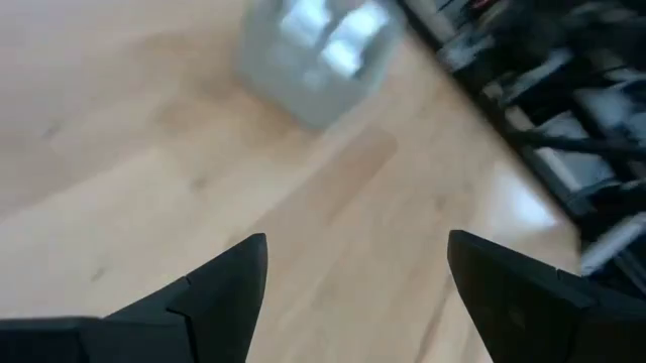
What is the depth value of the spot at (539, 304)? 6.6 cm
Report the depth value at the spot at (32, 164). 20.1 cm
The spot at (52, 213) — depth? 19.6 cm
What's the distance to the spot at (580, 247) from the camera position? 60.7 cm
Estimate how far from the lens the spot at (515, 158) is. 61.8 cm
depth from camera for the spot at (109, 58) 25.9 cm
Does the spot at (501, 69) fall at a range of less than 100 cm from the camera? yep
